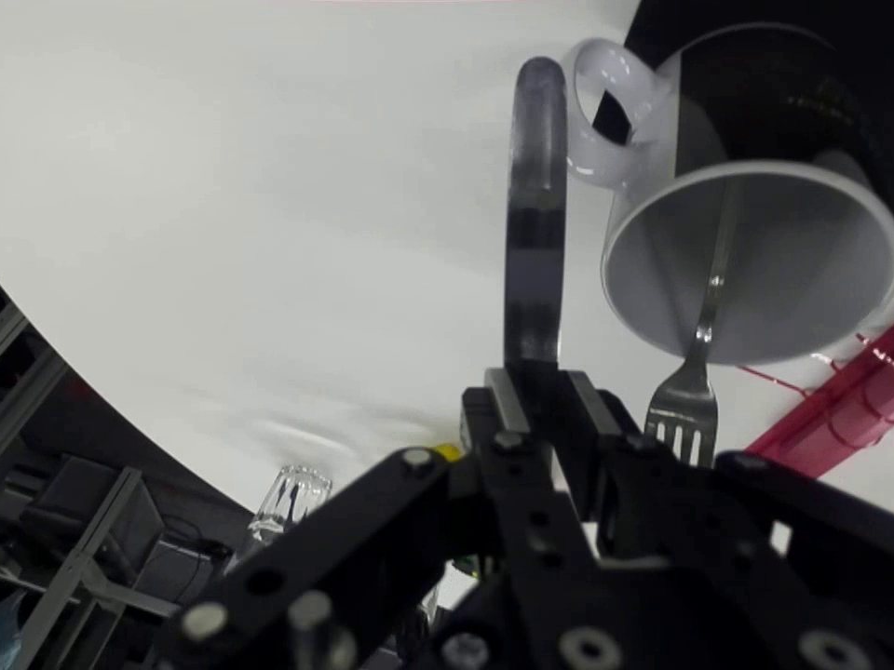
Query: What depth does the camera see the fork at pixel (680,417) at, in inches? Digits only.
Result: 9.5
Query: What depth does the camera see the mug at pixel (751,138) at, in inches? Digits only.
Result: 7.6
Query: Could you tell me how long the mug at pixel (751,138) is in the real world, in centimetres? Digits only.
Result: 12.7
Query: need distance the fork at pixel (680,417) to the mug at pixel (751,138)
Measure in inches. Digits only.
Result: 4.0
